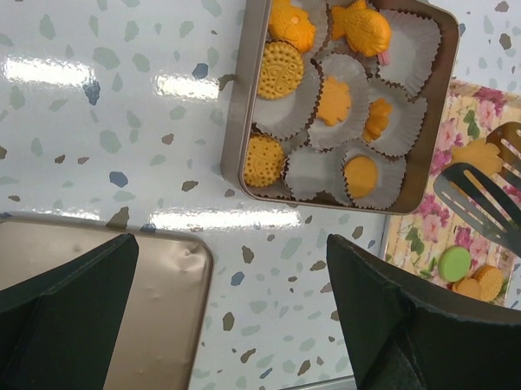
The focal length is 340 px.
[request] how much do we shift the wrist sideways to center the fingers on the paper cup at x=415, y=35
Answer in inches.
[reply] Right 6.7 in
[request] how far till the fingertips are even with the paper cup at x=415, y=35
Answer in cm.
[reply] 24.1 cm
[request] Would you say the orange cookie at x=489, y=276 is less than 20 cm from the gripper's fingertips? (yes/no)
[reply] No
